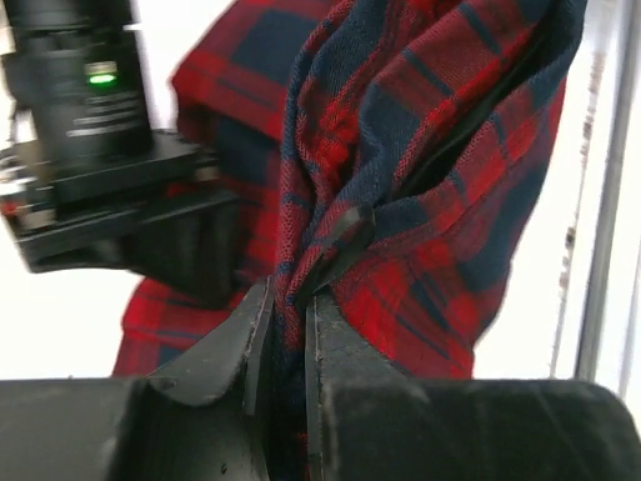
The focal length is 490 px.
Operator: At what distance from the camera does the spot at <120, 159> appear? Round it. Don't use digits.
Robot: Twenty-one centimetres.
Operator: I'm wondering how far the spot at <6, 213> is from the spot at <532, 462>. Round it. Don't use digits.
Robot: Twenty-one centimetres.
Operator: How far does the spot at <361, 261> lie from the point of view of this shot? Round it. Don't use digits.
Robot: Fourteen centimetres.
